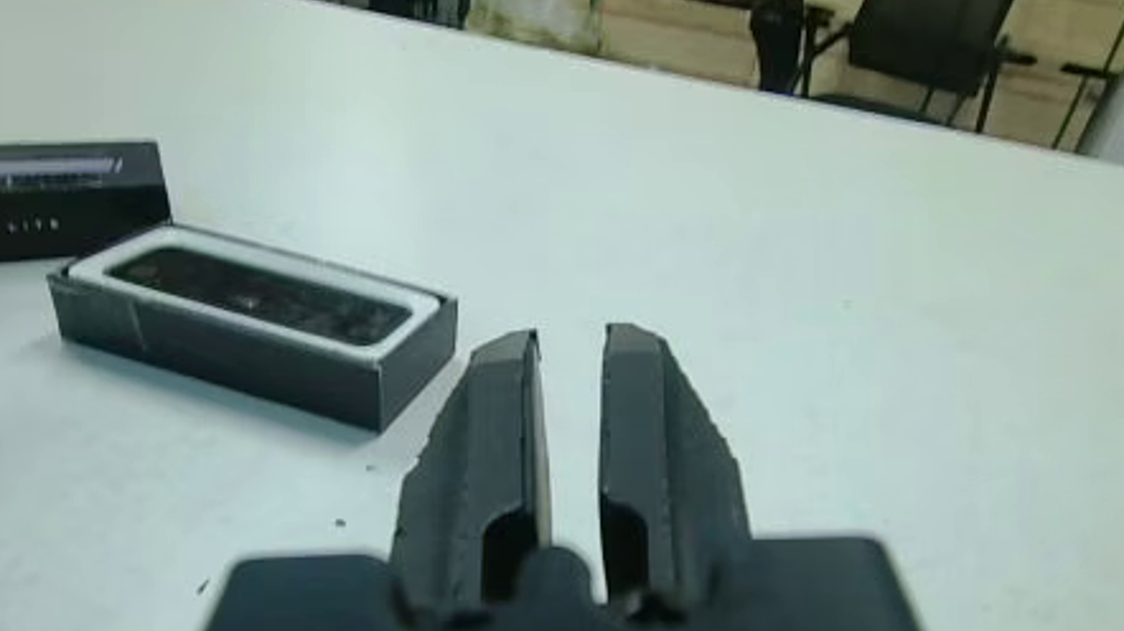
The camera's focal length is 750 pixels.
Looking through the camera, the box seen at (308, 372) is about 21.2 cm away.
Judging from the image, the box seen at (308, 372) is about 11.4 cm long.
